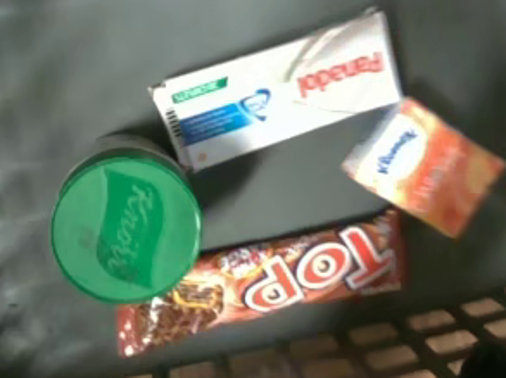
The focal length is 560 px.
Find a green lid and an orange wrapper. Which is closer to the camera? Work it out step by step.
Green lid: pixel (128, 216), depth: about 20.7 cm
Orange wrapper: pixel (418, 164), depth: about 30.8 cm
Compare the depths: 20.7 < 30.8
Closer: green lid
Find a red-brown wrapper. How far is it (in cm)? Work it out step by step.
Pixel: (335, 264)
Opposite edges: (118, 317), (401, 246)
Size in pixels = sqrt((401 - 118)^2 + (317 - 246)^2) = 292 px
Actual size: about 17.0 cm
Depth = focal length * actual size / size in pixels = 560 * 17.0 / 292 = 32.6 cm
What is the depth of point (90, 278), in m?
0.210
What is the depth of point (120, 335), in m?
0.325
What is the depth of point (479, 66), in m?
0.331
